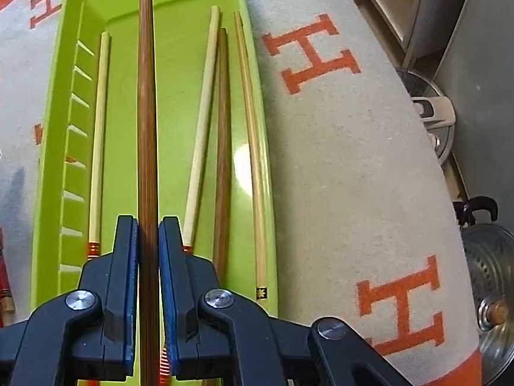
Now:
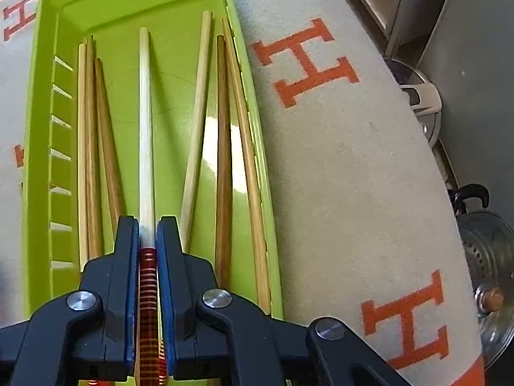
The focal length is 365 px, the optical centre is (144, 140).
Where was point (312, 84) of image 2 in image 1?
[316, 73]
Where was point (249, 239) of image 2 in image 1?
[250, 214]
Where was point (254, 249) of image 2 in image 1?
[255, 224]
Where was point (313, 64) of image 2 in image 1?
[318, 55]
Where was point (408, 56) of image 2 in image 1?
[424, 69]
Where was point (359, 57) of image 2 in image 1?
[362, 51]
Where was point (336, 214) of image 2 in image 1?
[335, 195]
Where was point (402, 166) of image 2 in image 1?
[400, 152]
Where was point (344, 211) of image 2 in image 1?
[342, 192]
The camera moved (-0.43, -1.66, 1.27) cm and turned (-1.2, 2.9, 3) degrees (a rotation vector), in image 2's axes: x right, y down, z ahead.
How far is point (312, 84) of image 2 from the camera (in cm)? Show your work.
In image 1: (316, 73)
Lens distortion: too large to triangulate
Estimated depth ≈ 17.8 cm
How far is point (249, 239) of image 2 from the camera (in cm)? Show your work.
In image 1: (250, 214)
Lens distortion: too large to triangulate
Estimated depth ≈ 16.7 cm
